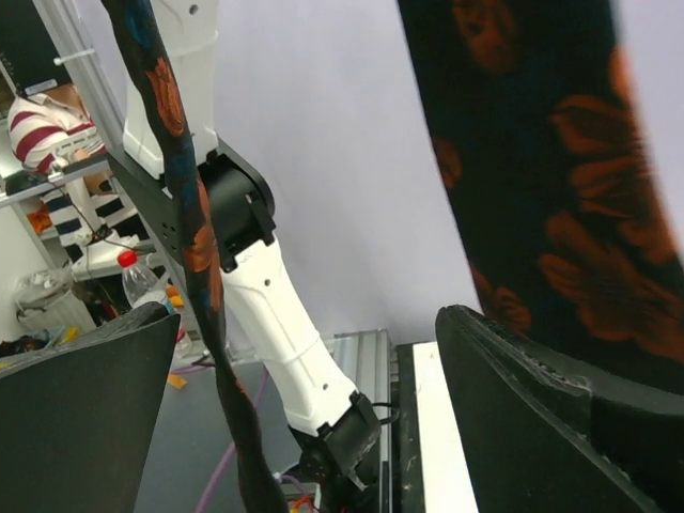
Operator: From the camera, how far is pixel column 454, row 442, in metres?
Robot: 0.582 metres.
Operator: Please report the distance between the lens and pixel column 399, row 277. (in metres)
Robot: Maybe 0.735 metres.
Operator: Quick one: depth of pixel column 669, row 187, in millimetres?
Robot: Roughly 631 millimetres.
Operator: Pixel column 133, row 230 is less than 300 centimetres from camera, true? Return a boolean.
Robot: true
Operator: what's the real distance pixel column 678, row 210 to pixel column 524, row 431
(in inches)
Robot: Somewhere around 27.5 inches.
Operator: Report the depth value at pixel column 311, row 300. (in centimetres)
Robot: 77.7 centimetres, roughly.
